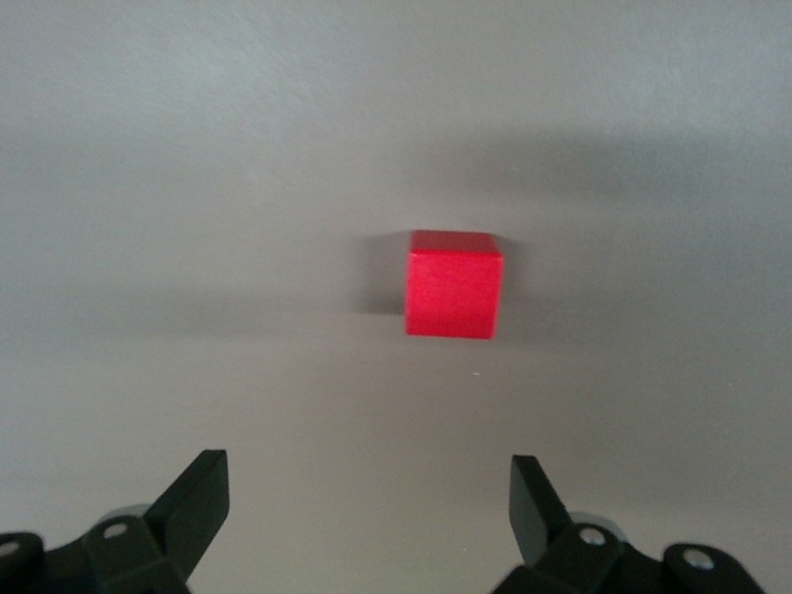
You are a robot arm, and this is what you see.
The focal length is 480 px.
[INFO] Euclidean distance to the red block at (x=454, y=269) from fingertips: 12.9 cm
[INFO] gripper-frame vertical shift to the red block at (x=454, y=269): up 7.1 cm
